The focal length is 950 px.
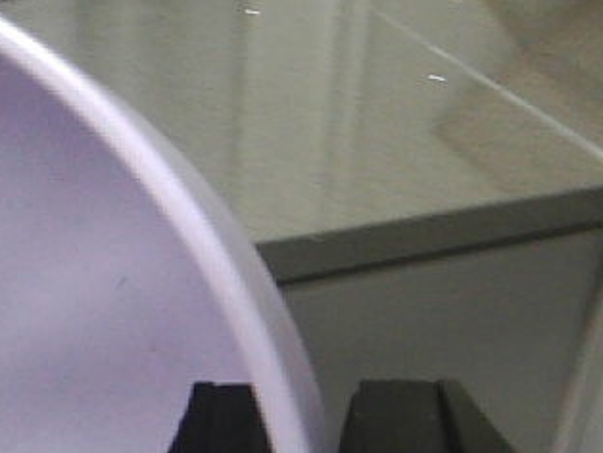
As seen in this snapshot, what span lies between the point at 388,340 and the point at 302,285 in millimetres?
117

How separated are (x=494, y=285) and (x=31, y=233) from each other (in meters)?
0.716

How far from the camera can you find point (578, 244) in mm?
845

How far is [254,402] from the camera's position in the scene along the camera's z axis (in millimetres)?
108

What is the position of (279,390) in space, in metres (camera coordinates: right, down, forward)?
(-0.002, 0.015, 0.089)

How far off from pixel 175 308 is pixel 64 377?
30 millimetres

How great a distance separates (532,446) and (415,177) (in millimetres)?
343

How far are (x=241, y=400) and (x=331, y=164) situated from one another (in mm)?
711

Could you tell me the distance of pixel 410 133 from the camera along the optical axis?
0.876 metres

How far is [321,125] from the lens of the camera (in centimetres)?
88.4

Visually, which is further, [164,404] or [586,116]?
[586,116]

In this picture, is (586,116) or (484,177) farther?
(586,116)

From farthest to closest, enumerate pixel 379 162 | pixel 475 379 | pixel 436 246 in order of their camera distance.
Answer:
pixel 475 379
pixel 379 162
pixel 436 246

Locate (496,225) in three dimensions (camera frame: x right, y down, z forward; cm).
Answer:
(16.0, -0.1, 77.9)

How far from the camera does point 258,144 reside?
841 mm

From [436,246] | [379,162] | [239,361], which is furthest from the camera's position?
[379,162]

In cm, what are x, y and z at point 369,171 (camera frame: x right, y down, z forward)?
(5.8, -4.7, 80.7)

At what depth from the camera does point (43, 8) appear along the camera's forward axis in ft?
3.664

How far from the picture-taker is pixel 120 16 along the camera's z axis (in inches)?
43.94

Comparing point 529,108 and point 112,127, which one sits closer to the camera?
point 112,127

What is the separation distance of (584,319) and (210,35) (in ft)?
1.683

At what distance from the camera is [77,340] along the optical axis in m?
0.152

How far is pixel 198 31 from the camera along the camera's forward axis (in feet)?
3.569
